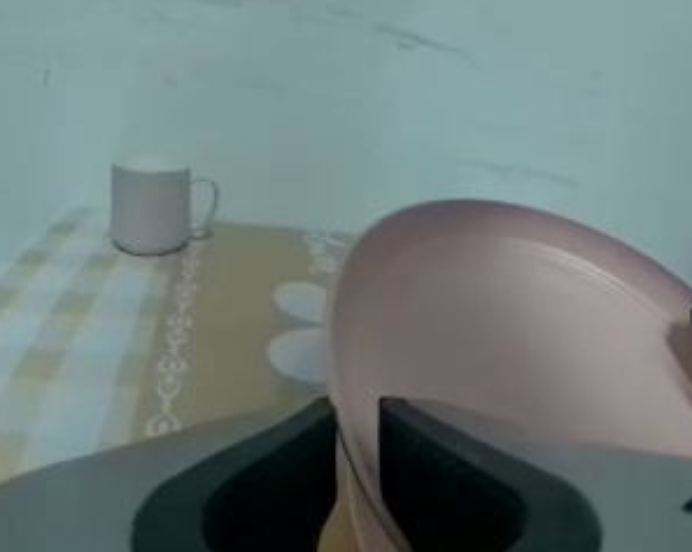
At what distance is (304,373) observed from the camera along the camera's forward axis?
25.1 centimetres

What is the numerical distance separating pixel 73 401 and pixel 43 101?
0.386m

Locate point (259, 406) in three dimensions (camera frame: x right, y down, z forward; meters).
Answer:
(-0.054, 0.084, 0.217)

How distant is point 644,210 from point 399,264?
87.1 cm

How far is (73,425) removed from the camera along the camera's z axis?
0.547ft

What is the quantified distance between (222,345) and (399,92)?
38.5 centimetres

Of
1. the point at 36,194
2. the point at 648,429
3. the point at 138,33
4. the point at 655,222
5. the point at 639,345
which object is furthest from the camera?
the point at 655,222

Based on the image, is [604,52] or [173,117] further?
[604,52]

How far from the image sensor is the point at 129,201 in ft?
1.013

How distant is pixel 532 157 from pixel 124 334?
2.012 ft

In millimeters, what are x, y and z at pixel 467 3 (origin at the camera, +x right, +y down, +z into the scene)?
(170, -376, 387)

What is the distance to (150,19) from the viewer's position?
316 mm

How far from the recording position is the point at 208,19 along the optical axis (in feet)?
1.097

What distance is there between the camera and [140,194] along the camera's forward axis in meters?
0.307

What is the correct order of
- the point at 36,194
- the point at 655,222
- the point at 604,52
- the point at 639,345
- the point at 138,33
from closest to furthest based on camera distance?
the point at 639,345, the point at 138,33, the point at 36,194, the point at 604,52, the point at 655,222

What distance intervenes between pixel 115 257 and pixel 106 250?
20mm

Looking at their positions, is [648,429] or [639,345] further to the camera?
[639,345]

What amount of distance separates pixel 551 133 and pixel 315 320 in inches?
20.25

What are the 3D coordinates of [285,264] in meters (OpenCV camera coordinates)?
(-0.067, -0.012, 0.388)

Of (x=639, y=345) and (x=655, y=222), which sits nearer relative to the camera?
(x=639, y=345)

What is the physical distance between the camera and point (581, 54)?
45.9 cm

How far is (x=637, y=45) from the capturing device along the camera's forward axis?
1.545 ft

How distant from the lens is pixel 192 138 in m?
0.398
